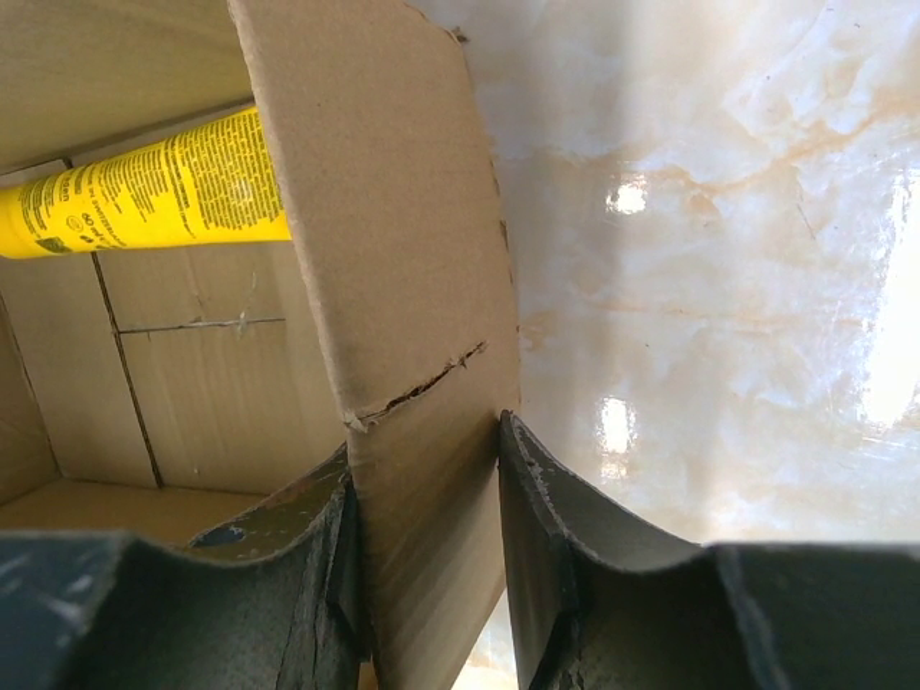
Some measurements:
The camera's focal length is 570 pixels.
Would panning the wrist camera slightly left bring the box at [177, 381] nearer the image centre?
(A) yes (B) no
A
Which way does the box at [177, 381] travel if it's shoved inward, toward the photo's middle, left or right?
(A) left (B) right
B
